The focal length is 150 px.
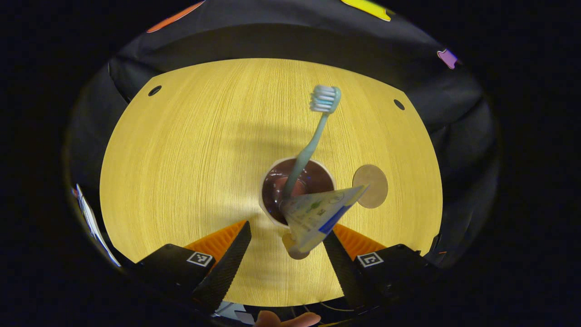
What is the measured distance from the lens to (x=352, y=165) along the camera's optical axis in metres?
0.270

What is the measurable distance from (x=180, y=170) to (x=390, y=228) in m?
0.460

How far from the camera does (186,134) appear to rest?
0.783 ft

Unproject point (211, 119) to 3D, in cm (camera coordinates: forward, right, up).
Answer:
(25.6, -16.1, 11.1)

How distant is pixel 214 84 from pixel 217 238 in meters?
0.396

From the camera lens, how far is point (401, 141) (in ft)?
1.044

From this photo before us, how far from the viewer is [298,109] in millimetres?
296

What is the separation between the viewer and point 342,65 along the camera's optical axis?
386 millimetres

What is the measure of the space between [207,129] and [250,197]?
0.174 m

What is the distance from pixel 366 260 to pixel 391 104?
21.10 inches

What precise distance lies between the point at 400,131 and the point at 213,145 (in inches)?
19.39

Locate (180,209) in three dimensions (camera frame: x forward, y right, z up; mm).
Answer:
(197, -195, -87)

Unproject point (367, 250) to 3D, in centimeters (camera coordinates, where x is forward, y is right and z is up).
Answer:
(8.0, 5.9, -7.2)

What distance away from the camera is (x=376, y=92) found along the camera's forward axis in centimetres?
37.3

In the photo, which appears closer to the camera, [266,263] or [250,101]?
[266,263]

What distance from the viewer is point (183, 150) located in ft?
0.749

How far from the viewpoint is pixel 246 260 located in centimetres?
19.2

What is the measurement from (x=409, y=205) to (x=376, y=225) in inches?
5.20

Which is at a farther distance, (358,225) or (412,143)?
(412,143)

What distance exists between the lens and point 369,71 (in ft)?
1.228

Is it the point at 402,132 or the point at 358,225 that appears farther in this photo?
the point at 402,132
